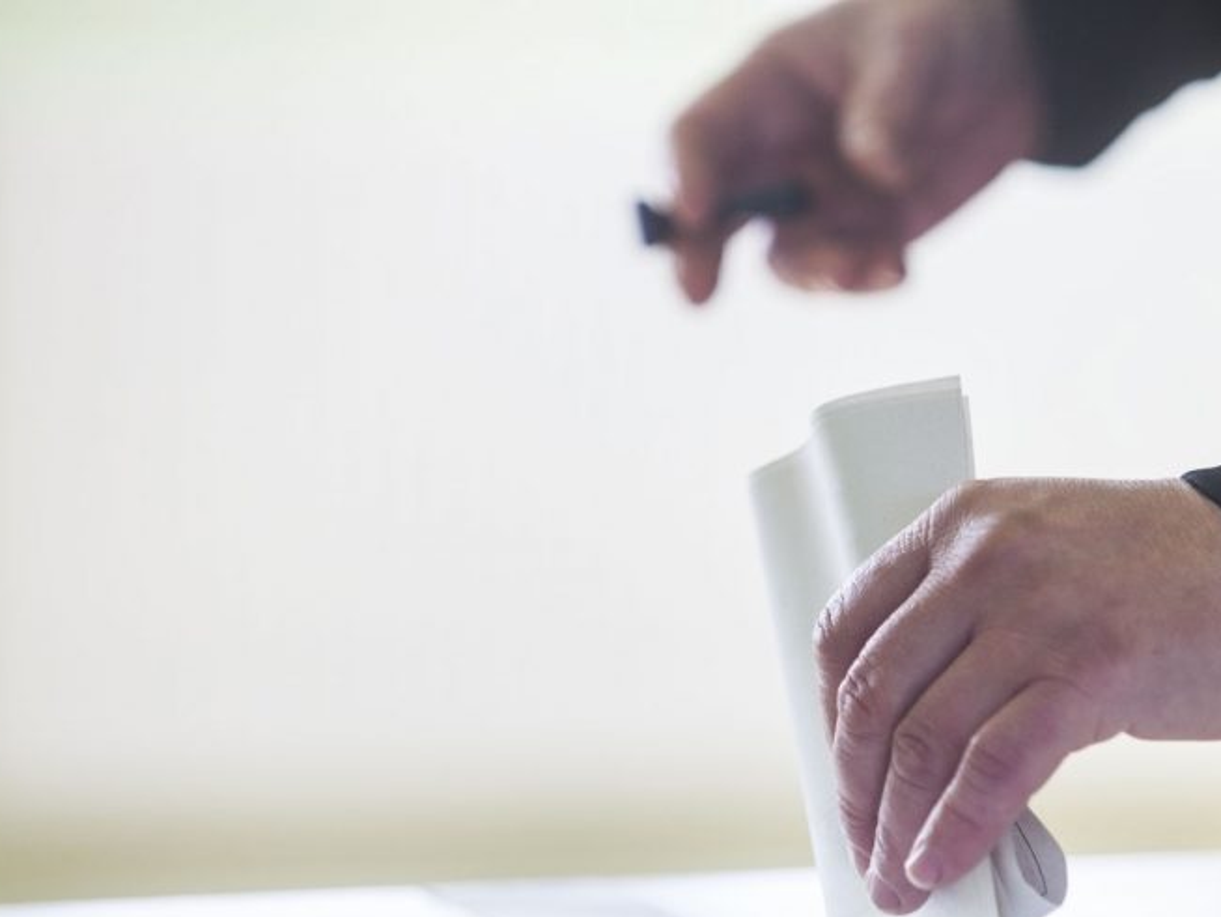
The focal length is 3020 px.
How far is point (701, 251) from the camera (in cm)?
117.1
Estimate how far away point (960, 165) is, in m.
1.288
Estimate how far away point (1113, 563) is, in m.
0.786
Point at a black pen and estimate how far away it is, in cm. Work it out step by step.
Position in the image: (727, 210)
Edge pixels: (639, 226), (809, 193)
Apparent size = √((809 - 639)² + (226 - 193)²) = 173 px
Actual size ≈ 6.9 cm
Distance from the camera = focal length · actual size / apparent size = 3020 · 6.9 / 173 = 120.5 cm
